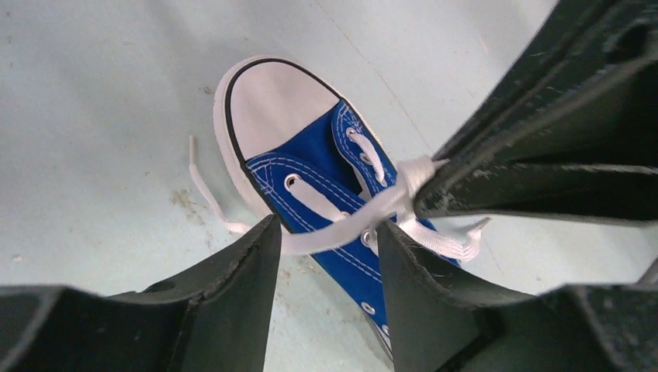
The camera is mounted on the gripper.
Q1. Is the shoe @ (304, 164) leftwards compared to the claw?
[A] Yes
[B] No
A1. [A] Yes

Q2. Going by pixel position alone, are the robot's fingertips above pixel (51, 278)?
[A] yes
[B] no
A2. [A] yes

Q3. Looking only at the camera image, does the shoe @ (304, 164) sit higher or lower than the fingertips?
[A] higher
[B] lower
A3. [A] higher

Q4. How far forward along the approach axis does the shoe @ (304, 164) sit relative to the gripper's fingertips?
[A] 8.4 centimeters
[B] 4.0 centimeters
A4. [B] 4.0 centimeters

